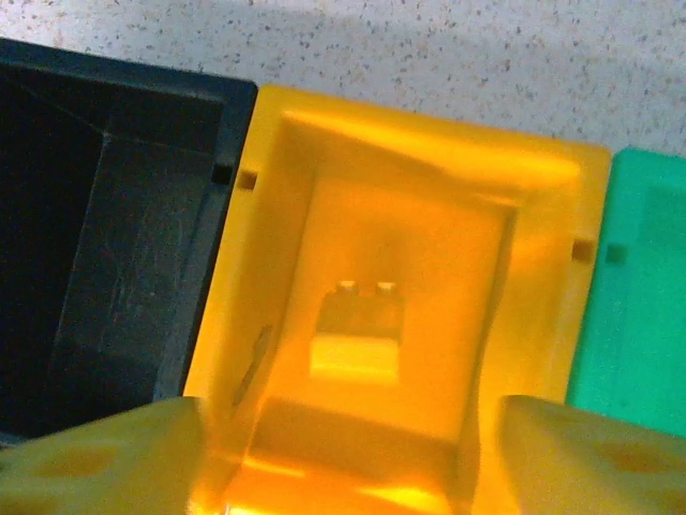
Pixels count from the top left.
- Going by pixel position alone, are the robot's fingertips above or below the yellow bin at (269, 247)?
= below
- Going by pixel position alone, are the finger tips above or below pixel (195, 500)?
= above
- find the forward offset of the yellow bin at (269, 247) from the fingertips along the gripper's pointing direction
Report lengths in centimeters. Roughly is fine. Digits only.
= 8
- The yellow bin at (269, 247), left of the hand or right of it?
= left
